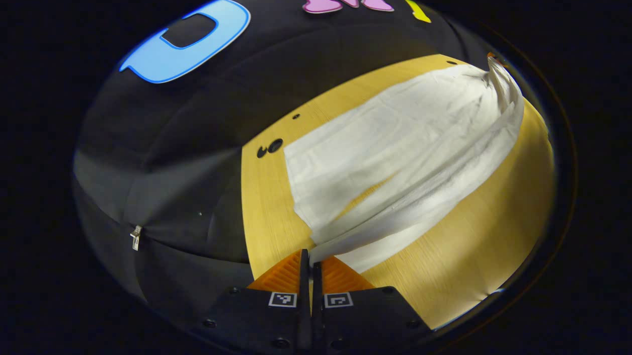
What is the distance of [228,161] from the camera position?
52.9cm

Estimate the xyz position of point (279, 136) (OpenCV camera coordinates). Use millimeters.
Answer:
(-111, -142, 466)

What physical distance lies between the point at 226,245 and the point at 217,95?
1.957ft

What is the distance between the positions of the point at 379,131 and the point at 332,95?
0.27 metres

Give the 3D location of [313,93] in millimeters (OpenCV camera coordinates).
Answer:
(-8, -304, 450)

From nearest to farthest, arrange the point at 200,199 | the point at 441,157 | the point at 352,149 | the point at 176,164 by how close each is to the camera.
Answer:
the point at 441,157
the point at 352,149
the point at 176,164
the point at 200,199

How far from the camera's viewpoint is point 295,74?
348mm

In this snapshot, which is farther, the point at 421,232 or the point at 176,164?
the point at 176,164

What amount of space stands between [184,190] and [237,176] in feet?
0.74

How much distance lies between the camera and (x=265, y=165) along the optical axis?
1.381 feet

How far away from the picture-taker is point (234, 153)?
0.54 meters

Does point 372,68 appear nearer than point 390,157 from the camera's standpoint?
No

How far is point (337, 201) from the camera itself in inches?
10.15

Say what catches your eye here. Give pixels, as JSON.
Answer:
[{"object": "light wooden table", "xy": [459, 256]}]

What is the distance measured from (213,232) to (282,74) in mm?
647

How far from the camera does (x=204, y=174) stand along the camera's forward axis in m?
0.47

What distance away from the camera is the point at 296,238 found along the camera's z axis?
260 mm

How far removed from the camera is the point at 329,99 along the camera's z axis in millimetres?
457
